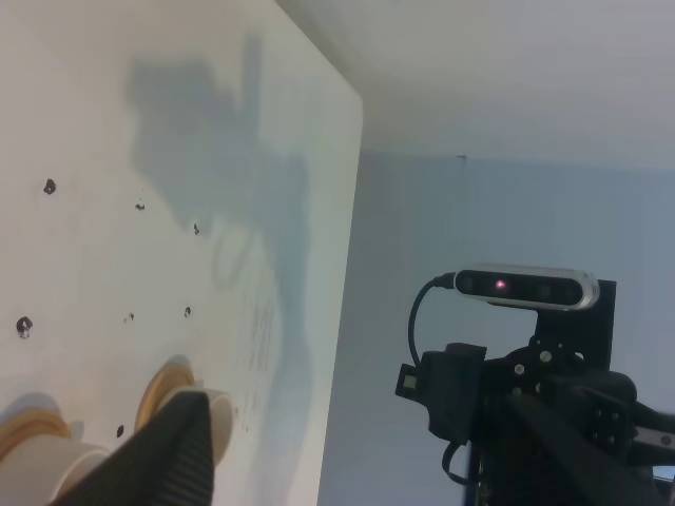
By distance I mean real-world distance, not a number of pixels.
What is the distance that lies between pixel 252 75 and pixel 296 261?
16.8 cm

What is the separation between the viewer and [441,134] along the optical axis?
0.83 metres

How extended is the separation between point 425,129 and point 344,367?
0.34 metres

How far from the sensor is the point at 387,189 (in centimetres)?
91.4

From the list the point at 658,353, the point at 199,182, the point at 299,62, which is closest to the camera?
the point at 199,182

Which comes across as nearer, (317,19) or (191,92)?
(191,92)

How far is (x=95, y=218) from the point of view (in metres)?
0.30

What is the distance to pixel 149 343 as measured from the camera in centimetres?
34.9

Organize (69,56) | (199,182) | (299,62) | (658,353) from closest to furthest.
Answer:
(69,56)
(199,182)
(299,62)
(658,353)

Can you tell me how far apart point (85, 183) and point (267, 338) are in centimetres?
23.2

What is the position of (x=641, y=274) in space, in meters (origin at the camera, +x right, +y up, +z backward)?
(0.382, -0.033, -0.804)

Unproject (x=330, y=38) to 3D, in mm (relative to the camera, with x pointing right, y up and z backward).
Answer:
(-3, 209, -641)

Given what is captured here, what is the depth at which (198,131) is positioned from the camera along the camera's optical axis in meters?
0.38

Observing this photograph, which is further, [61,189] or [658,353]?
[658,353]

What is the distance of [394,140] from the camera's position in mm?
873

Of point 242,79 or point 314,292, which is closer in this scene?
point 242,79

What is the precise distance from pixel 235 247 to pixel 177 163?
89 mm

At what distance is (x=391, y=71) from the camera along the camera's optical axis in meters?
0.69

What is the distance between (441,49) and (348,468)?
22.05 inches

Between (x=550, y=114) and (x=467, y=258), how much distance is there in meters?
0.23

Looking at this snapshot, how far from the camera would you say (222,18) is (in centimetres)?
39.4

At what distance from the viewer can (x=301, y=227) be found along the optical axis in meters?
0.54

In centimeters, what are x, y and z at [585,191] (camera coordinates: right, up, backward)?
(32.7, 7.4, -83.8)
